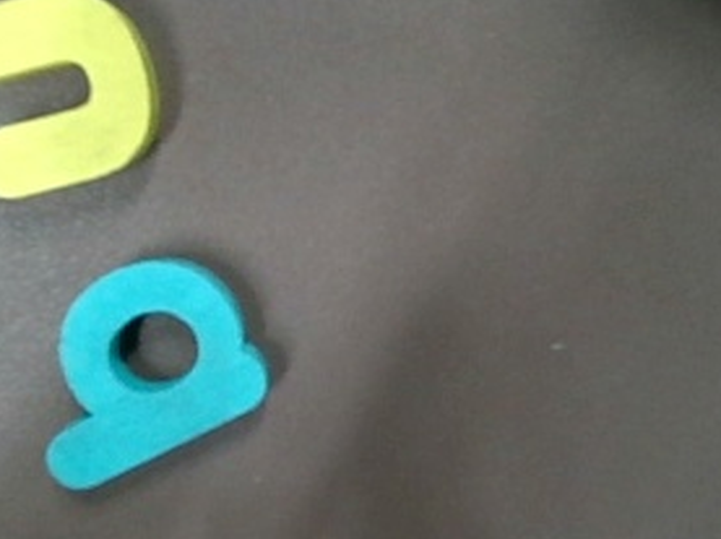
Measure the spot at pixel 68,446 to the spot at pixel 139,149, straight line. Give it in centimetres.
4.0 cm
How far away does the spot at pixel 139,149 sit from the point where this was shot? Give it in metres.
0.129 m
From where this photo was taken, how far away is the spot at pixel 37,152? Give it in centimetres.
12.7 cm
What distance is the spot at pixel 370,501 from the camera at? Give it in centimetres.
14.4 cm
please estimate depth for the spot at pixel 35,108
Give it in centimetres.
13.6 cm
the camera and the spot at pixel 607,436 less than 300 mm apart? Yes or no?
Yes
